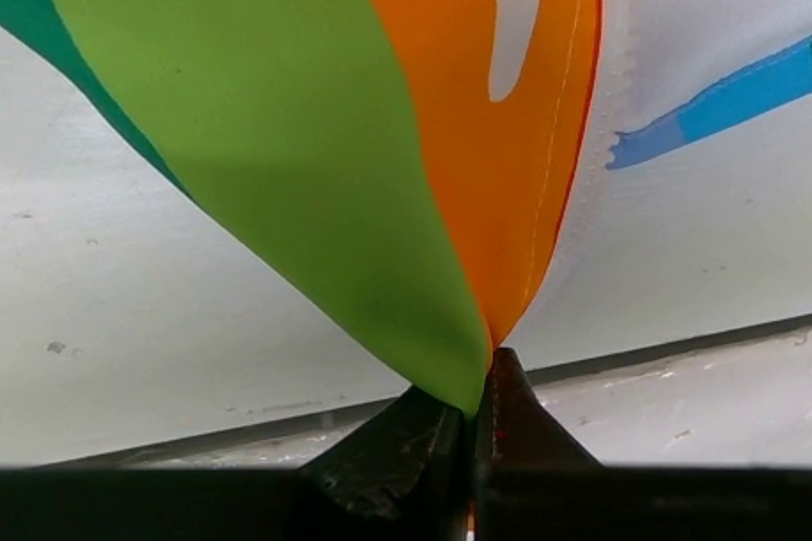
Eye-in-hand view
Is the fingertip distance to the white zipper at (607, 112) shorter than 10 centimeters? Yep
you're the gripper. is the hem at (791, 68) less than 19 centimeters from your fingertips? Yep
